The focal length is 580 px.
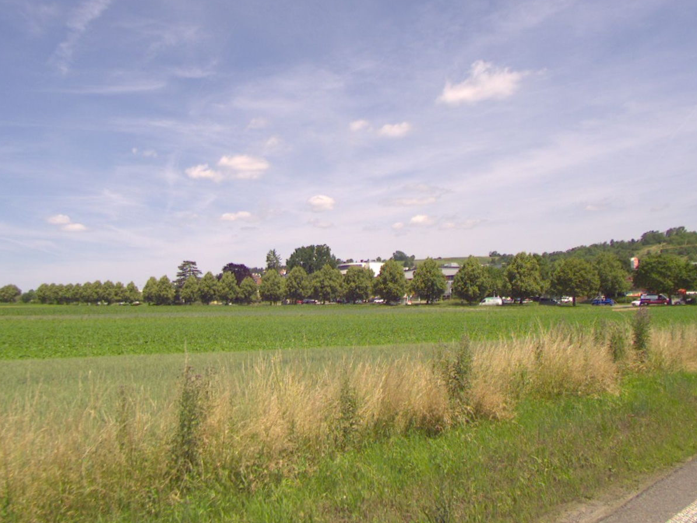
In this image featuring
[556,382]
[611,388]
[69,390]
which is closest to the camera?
[556,382]

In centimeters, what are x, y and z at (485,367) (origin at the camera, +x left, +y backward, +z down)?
(-201, -880, 152)

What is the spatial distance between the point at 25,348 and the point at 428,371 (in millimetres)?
19185

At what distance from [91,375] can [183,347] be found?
11565mm

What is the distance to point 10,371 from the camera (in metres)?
13.5

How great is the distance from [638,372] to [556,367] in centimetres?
222

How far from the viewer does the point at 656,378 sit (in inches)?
362

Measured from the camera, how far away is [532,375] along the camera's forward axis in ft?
25.0

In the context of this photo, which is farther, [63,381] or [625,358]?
[63,381]

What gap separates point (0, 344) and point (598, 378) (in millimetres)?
24694

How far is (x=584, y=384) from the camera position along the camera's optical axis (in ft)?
25.5

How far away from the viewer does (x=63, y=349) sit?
22.0m

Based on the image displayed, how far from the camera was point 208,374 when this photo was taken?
1269cm

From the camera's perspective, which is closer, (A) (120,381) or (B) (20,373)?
(A) (120,381)

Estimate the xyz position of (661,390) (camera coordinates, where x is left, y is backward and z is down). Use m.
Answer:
(-4.13, -8.15, 1.67)

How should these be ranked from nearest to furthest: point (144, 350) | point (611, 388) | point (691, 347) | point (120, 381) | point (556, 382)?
point (556, 382) → point (611, 388) → point (120, 381) → point (691, 347) → point (144, 350)

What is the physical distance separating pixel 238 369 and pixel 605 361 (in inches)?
333

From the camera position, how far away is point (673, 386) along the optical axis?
27.6 ft

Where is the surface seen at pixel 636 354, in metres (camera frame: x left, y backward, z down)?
(-4.64, -9.93, 1.47)

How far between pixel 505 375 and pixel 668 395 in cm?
213

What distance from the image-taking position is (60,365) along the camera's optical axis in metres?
15.2

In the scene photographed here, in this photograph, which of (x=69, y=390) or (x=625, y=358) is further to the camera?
(x=69, y=390)

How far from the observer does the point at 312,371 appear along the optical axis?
12.7 metres
